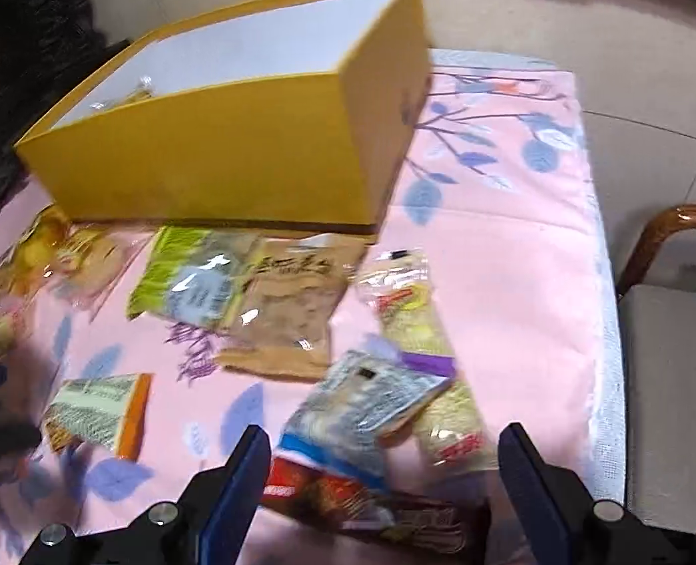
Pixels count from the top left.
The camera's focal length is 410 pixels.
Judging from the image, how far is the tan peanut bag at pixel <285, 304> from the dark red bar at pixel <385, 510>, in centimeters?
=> approx 11.7 cm
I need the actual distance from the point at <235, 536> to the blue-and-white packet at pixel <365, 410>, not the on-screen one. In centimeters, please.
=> Just about 9.2 cm.
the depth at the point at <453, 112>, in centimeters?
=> 34.6 cm from the camera.
